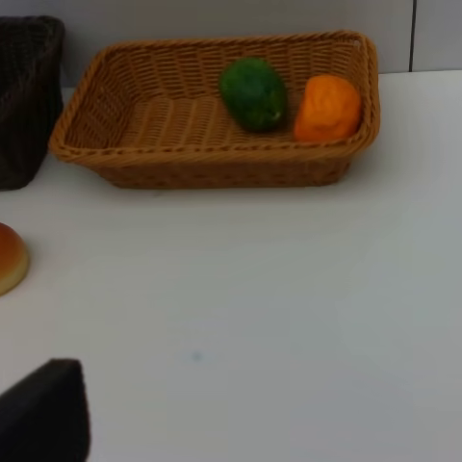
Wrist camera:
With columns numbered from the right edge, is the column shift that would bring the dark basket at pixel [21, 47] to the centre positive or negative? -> Negative.
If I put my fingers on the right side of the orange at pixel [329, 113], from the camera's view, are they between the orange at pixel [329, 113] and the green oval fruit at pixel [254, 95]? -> No.
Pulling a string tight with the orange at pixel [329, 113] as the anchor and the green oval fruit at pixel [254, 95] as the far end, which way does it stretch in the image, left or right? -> Left.
